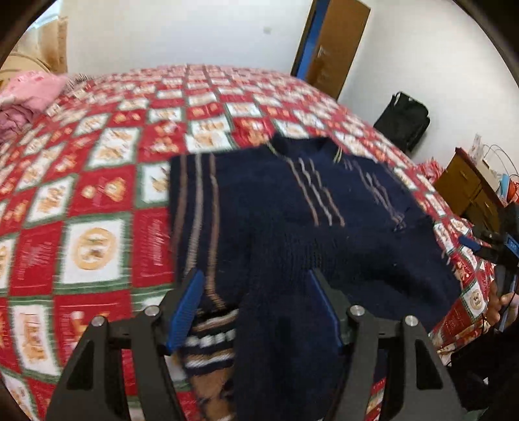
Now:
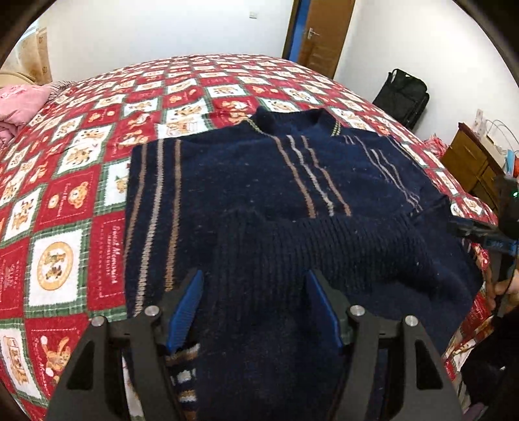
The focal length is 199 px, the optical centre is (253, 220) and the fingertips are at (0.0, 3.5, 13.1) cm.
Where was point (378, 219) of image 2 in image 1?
[366, 231]
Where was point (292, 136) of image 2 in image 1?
[302, 160]
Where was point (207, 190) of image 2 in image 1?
[238, 199]
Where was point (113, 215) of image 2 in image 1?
[154, 210]
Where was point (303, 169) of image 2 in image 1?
[310, 188]
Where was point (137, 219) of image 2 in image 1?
[182, 216]
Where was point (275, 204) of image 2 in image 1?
[288, 214]
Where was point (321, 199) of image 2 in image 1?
[323, 212]
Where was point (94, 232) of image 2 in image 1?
[136, 223]
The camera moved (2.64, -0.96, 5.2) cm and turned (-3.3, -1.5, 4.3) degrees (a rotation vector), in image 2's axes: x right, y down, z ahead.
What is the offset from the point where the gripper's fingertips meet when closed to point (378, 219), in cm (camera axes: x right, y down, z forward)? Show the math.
Match in image 1: (366, 231)
Lens distortion: too large to triangulate
Estimated depth ≈ 14.6 cm
Right of the camera ≈ 10.6 cm
Down from the camera ≈ -0.1 cm
Offset = (right, down, depth) - fingertips = (10.6, -0.1, 14.6) - (0.0, 3.5, 13.1) = (10.6, -3.6, 1.5) cm
Is that point where the fingertips would close? no
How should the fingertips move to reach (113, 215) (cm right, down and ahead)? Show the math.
Match in image 1: (154, 210)
Lens distortion: too large to triangulate
Estimated depth ≈ 15.7 cm
Right of the camera ≈ -13.5 cm
Down from the camera ≈ -0.5 cm
Offset = (right, down, depth) - fingertips = (-13.5, -0.5, 15.7) - (0.0, 3.5, 13.1) = (-13.5, -4.0, 2.6) cm
Is that point where the fingertips would close? no
